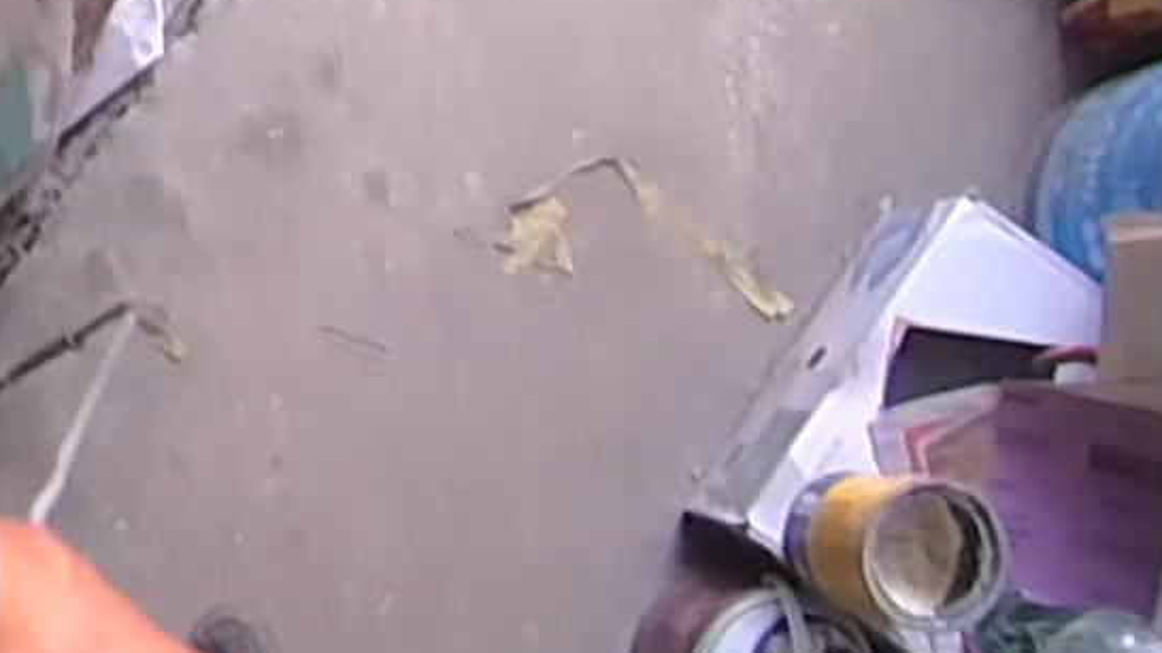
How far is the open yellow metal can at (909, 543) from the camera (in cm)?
109.0
